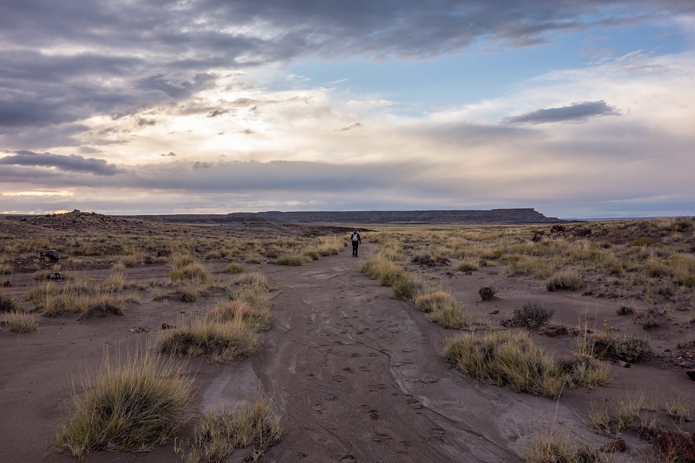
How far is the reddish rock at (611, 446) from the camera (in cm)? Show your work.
Edges: (599, 449), (627, 447)
Actual size ≈ 29.3 cm
Size in pixels = √((627 - 599)² + (449 - 447)²) = 28 px
Focal length ≈ 400 px
Distance from the camera = focal length · actual size / size in pixels = 400 · 29.3 / 28 = 418.6 cm
